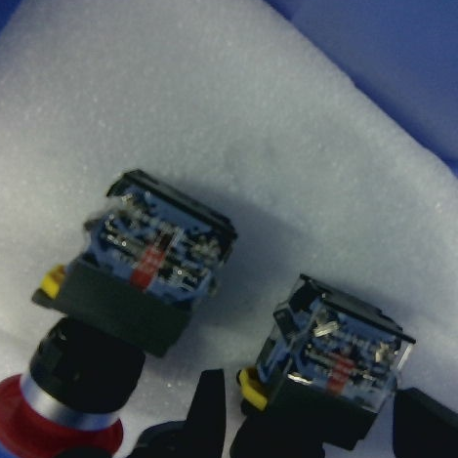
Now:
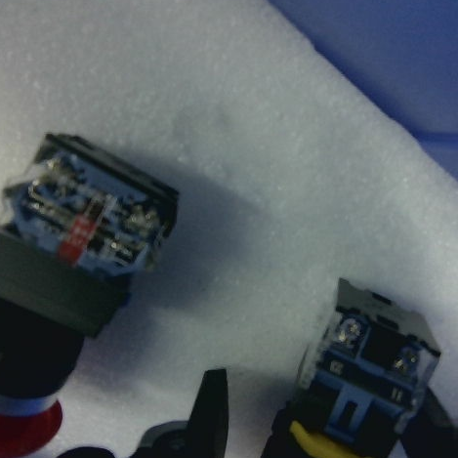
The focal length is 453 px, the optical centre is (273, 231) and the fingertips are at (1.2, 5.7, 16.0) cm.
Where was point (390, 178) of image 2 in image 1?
[424, 203]
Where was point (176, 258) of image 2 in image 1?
[226, 280]
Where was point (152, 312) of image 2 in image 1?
[203, 331]
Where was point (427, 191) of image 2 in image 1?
out of view
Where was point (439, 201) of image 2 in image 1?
out of view
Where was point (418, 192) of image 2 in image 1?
[450, 216]
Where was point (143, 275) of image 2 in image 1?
[205, 299]
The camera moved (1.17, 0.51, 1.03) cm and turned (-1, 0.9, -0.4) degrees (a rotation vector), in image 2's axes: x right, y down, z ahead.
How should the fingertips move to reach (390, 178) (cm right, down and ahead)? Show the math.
Same point in image 1: (424, 203)
Lens distortion: small
Without the rotation = (424, 203) rotated by (1, -0.9, 0.4) degrees = (417, 196)
Disparity in x = 417 - 390 = 27 px
Pixels from centre = 417 - 273 = 144 px
Depth = (focal length * move right - pixels from centre * move ahead) / disparity = (453 * 1.17 - 144 * 1.03) / 27 = (530.01 - 148.32) / 27 = 381.69 / 27 = 14.1 cm
Right of the camera = (x - centre x) * depth / focal length = (390 - 273) * 14.1 / 453 = 3.6 cm
Down from the camera = (y - centre y) * depth / focal length = (178 - 231) * 14.1 / 453 = -1.6 cm
Offset = (right, down, depth) - fingertips = (3.6, -1.6, 14.1) - (1.2, 5.7, 16.0) = (2.4, -7.3, -1.9) cm
Would the fingertips close on that exact spot? no
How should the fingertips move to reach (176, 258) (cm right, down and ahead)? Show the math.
Same point in image 1: (226, 280)
Lens distortion: small
Without the rotation = (226, 280) rotated by (1, -0.9, 0.4) degrees = (219, 272)
Disparity in x = 219 - 176 = 43 px
Pixels from centre = 219 - 273 = -54 px
Depth = (focal length * move right - pixels from centre * move ahead) / disparity = (453 * 1.17 - (-54) * 1.03) / 43 = (530.01 - (-55.62)) / 43 = 585.63 / 43 = 13.6 cm
Right of the camera = (x - centre x) * depth / focal length = (176 - 273) * 13.6 / 453 = -2.9 cm
Down from the camera = (y - centre y) * depth / focal length = (258 - 231) * 13.6 / 453 = 0.8 cm
Offset = (right, down, depth) - fingertips = (-2.9, 0.8, 13.6) - (1.2, 5.7, 16.0) = (-4.1, -4.9, -2.4) cm
Would the fingertips close on that exact spot? no
